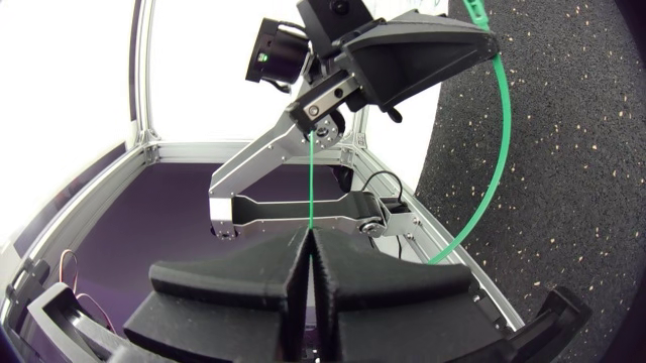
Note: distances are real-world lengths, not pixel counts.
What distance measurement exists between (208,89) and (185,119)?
0.132 meters

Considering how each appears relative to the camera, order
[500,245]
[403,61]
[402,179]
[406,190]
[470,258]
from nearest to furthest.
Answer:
1. [403,61]
2. [500,245]
3. [470,258]
4. [406,190]
5. [402,179]

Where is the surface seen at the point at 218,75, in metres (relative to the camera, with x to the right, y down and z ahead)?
(-0.302, -0.303, 0.643)

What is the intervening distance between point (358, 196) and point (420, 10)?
453 millimetres

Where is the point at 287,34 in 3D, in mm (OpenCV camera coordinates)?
(-26, -132, 196)

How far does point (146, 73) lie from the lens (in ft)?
1.853

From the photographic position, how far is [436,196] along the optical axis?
0.397 m

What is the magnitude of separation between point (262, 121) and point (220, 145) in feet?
0.527

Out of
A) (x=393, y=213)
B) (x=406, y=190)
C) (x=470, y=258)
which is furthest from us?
(x=406, y=190)

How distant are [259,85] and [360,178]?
436mm

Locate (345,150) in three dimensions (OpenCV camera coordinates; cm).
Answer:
(10.9, -6.6, 77.4)

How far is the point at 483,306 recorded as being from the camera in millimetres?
208

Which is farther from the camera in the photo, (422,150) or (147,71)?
(147,71)

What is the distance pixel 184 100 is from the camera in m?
0.651

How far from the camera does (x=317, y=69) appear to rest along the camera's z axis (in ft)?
0.686

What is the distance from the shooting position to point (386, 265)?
0.167 ft

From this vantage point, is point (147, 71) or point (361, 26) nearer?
point (361, 26)

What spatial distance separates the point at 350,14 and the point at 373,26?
0.80 inches

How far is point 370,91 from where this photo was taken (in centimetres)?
13.0

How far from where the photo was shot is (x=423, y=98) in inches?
17.73

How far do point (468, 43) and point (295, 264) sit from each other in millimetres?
112

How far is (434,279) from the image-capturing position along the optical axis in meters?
0.038

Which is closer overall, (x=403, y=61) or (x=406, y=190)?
(x=403, y=61)
